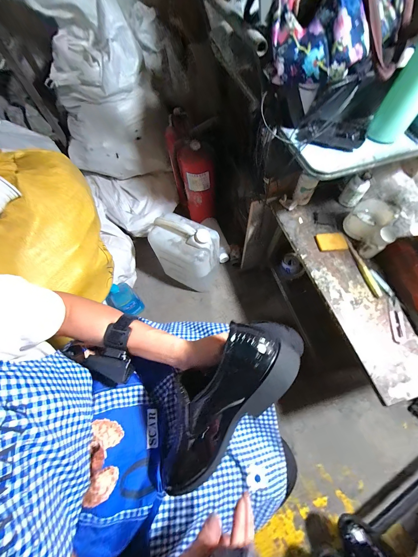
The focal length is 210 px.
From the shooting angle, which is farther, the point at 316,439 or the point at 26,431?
the point at 316,439

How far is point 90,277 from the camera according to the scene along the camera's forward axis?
575 millimetres

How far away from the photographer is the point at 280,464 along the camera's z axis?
1.319 feet

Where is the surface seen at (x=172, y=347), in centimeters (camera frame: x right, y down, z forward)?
(-5.5, 10.6, 32.6)

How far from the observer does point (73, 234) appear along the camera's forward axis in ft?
1.801

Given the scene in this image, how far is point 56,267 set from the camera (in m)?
0.510

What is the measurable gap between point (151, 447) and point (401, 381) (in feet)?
1.604

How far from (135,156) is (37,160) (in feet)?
1.385

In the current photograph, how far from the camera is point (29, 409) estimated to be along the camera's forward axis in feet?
0.655

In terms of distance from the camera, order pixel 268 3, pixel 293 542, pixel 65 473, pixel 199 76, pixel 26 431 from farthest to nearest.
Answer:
pixel 199 76, pixel 293 542, pixel 268 3, pixel 65 473, pixel 26 431

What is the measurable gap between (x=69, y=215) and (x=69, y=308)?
13.00 inches

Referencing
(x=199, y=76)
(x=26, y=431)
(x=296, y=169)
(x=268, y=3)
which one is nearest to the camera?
(x=26, y=431)

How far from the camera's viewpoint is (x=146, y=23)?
0.857 m

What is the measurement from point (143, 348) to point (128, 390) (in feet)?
0.310

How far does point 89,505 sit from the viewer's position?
28.1 cm

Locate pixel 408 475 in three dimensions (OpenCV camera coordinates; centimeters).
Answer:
(60.6, 60.0, 65.1)

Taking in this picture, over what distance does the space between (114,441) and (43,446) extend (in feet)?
0.451

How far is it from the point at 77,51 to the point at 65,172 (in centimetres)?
56.0

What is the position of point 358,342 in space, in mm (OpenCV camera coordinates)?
(321, 138, 462)

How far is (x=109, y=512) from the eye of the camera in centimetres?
29.4

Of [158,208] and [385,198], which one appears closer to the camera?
[385,198]

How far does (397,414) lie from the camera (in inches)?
28.36

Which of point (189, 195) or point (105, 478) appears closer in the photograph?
point (105, 478)
